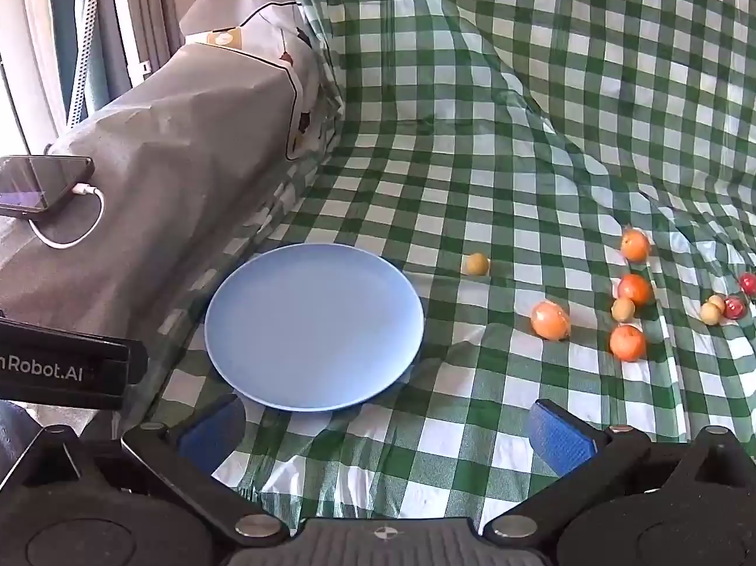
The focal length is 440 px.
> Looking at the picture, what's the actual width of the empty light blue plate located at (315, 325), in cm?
I'd estimate 19.6 cm.
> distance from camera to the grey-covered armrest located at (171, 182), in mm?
Its depth is about 378 mm.
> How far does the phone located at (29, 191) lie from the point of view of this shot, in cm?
Depth: 26.9 cm.
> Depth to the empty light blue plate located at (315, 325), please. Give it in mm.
About 397 mm from the camera.
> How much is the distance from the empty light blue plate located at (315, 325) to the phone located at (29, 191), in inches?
The distance is about 11.7 in.
